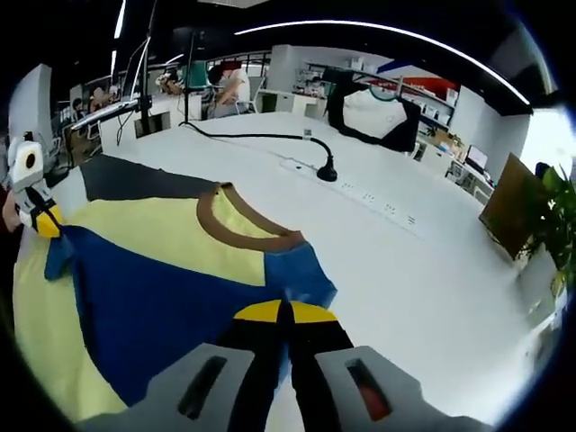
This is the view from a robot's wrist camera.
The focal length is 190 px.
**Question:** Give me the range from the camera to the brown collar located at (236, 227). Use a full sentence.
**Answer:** The image puts the brown collar located at (236, 227) at a depth of 197 mm.

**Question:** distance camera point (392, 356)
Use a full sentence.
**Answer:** The depth at point (392, 356) is 106 mm.

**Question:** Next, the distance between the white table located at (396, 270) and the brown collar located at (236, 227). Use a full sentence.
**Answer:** The distance of the white table located at (396, 270) from the brown collar located at (236, 227) is about 185 mm.

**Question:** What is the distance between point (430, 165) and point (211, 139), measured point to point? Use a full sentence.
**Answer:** Point (430, 165) and point (211, 139) are 2592 mm apart.

